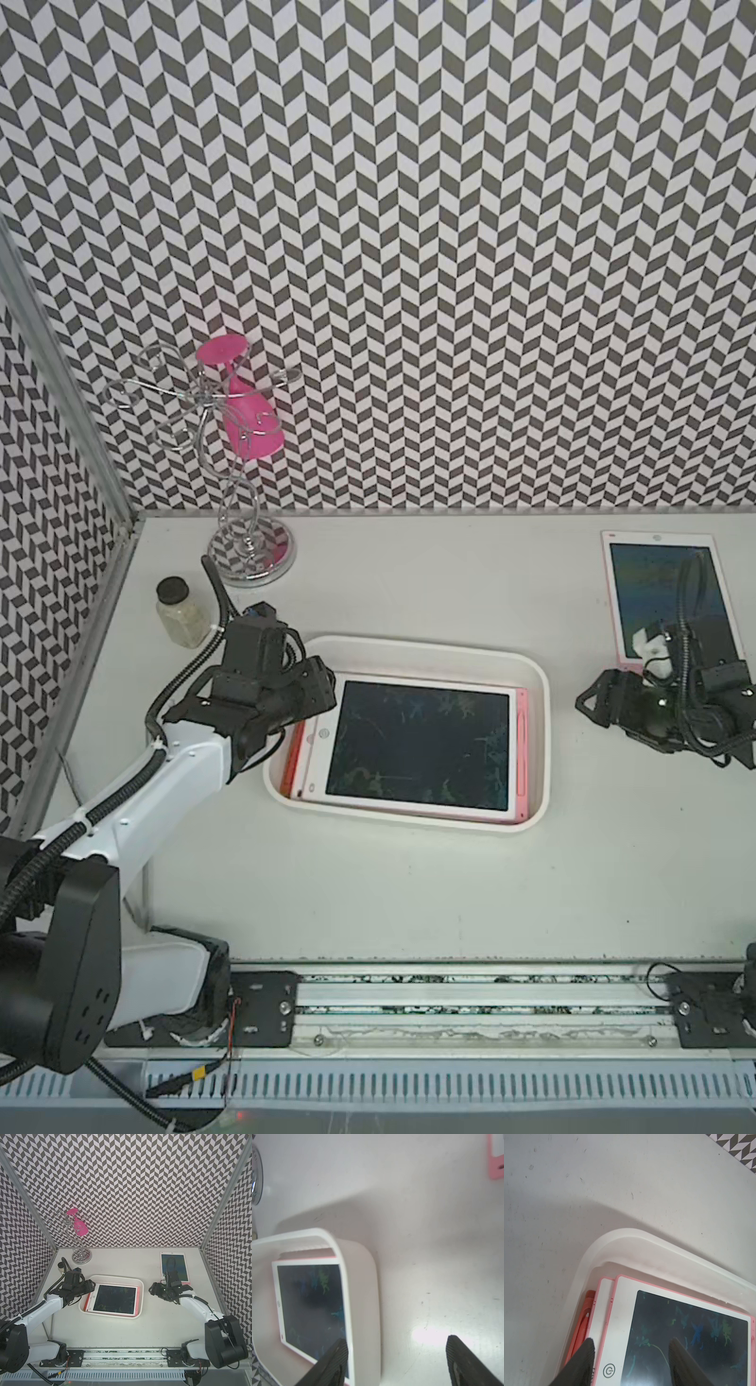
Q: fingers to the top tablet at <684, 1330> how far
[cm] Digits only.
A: 13.0
